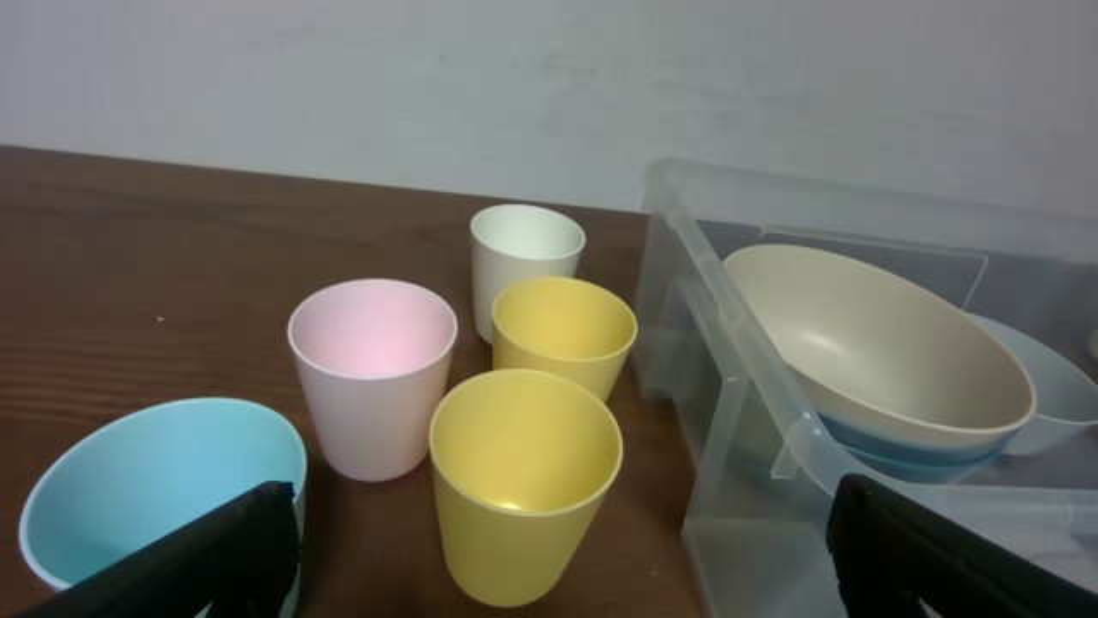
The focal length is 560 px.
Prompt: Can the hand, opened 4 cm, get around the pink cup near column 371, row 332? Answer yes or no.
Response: no

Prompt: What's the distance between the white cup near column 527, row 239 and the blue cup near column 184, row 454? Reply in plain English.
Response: Measured point to point, the white cup near column 527, row 239 and the blue cup near column 184, row 454 are 24.2 cm apart.

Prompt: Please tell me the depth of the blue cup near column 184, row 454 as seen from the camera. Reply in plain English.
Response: The camera sees the blue cup near column 184, row 454 at a depth of 20.8 cm.

